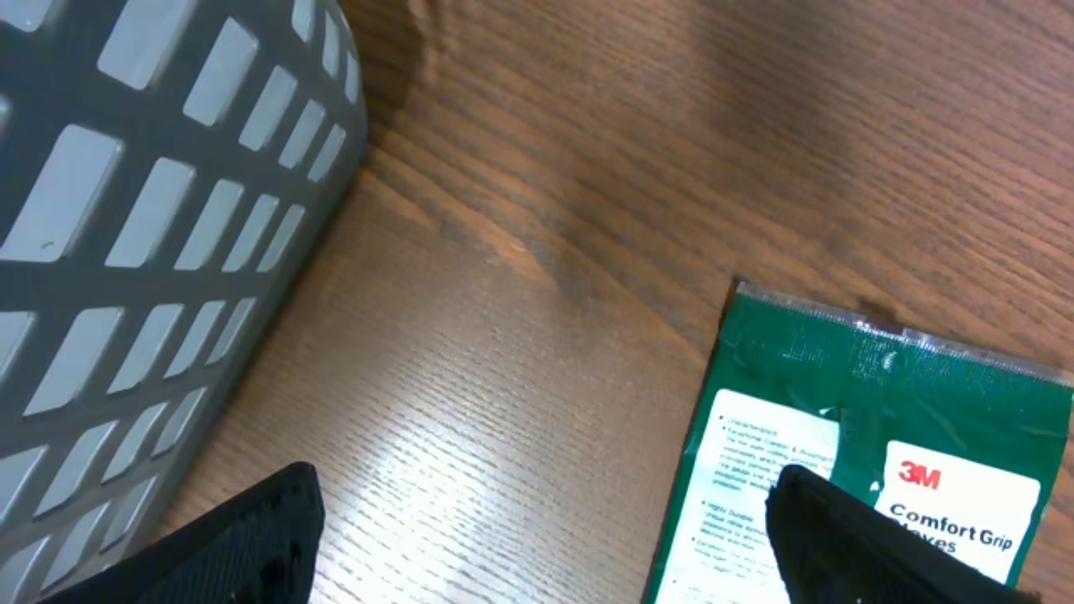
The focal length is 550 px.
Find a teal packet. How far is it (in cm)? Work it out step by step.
Pixel: (923, 418)
Edges: (687, 440), (1032, 535)
Size in the image = √((1032 - 687)² + (535 - 440)²) = 358 px
Physical size ≈ 13.5 cm
Distance = focal length × physical size / size in the image = 550 × 13.5 / 358 = 20.7 cm
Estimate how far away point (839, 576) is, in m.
0.075
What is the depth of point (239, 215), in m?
0.153
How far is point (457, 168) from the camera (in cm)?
23.9
